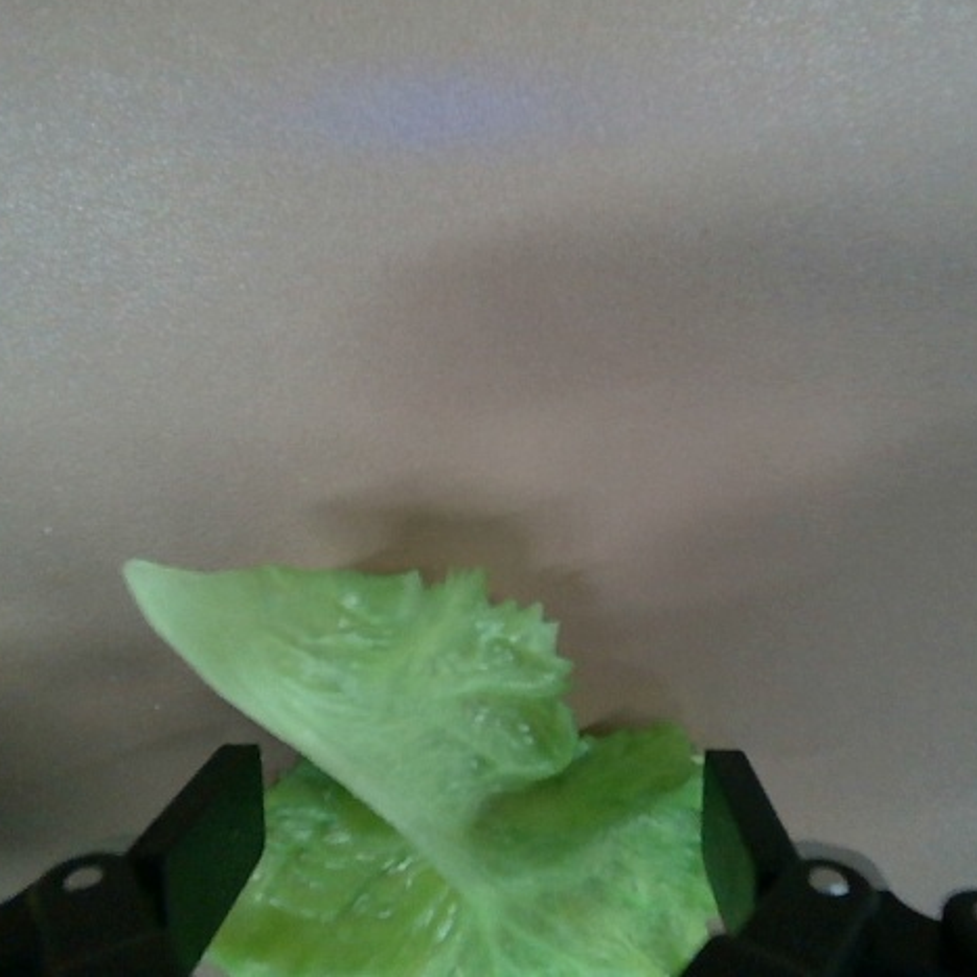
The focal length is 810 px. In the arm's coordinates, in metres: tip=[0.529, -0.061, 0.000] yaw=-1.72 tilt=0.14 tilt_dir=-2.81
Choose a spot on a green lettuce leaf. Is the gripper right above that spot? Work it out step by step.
Green lettuce leaf: pixel (457, 835)
Spot straight below the gripper: (489, 772)
Gap right in the image ≈ -0.006 m
Gap up in the image ≈ 0.003 m
Image right, in the arm's axes = (cos(yaw), sin(yaw)) = (cos(-1.72), sin(-1.72)) = (-0.149, -0.989)
Image up, in the arm's axes = (-sin(yaw), cos(yaw)) = (0.989, -0.149)
Move = gap right * image right + gap up * image up = -0.006 * (-0.149, -0.989) + 0.003 * (0.989, -0.149) = (0.004, 0.005) m
Target = tip + move = (0.529, -0.061) + (0.004, 0.005) = (0.533, -0.056) m
Distance to move = sqrt(0.004^2 + 0.005^2) = 0.006 m
Lined up (within 0.02 m)? 0.006 < 0.02, so yes
